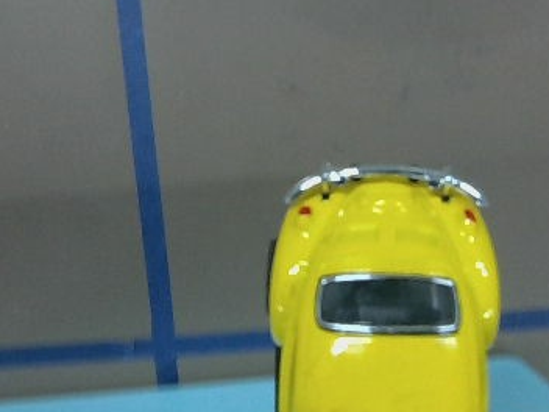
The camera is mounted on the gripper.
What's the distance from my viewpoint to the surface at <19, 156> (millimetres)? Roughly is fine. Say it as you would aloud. Three hundred twenty-six millimetres
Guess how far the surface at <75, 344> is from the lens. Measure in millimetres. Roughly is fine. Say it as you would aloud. Three hundred forty-two millimetres
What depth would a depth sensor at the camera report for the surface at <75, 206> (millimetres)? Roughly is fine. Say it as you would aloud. Three hundred thirty millimetres
